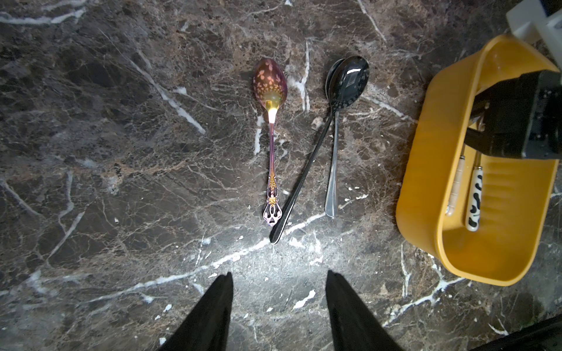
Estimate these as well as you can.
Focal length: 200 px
Ranking the yellow storage box near <426, 170> and the pink-gold ornate spoon near <270, 90> by depth, the farther comes out as the yellow storage box.
From the lens, the silver spoon near <333, 182> is about 23.3 cm away.
The Euclidean distance from the black spoon near <349, 79> to the yellow storage box near <426, 170> measures 12.9 cm.
